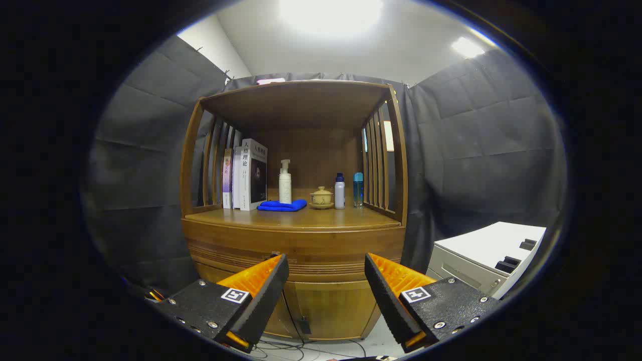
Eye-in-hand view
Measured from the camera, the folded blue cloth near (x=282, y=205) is 0.50 m away.
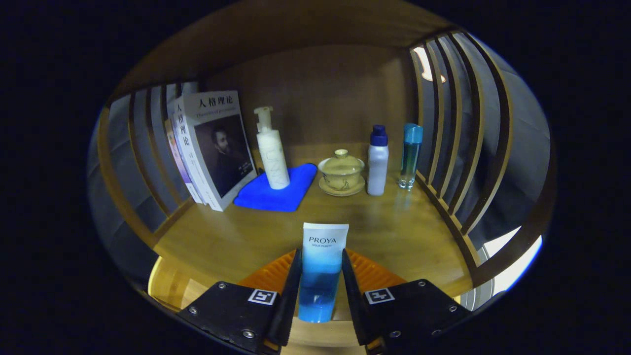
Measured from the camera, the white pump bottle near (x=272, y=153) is 0.27 m away.
